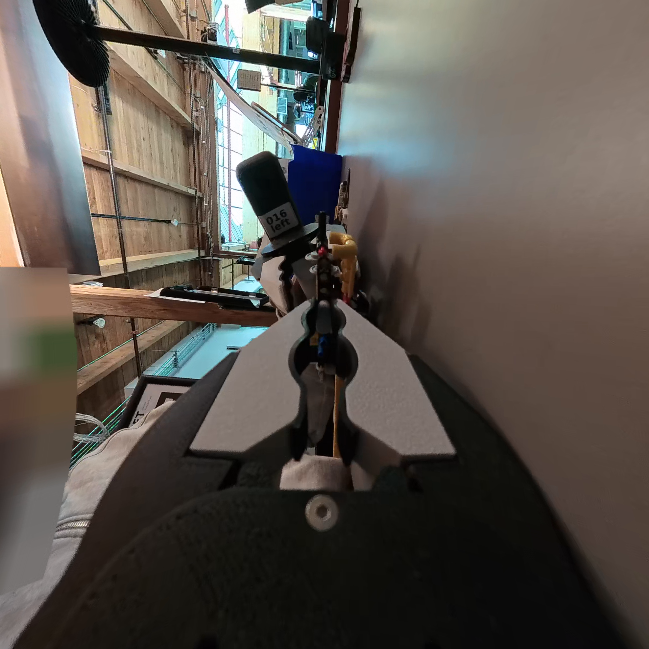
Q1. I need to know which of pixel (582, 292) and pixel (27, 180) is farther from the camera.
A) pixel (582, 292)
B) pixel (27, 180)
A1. B) pixel (27, 180)

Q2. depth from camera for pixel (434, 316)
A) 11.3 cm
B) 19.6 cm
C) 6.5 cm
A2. A) 11.3 cm

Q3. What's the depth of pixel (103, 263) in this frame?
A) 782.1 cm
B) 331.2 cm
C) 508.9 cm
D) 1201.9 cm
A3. B) 331.2 cm

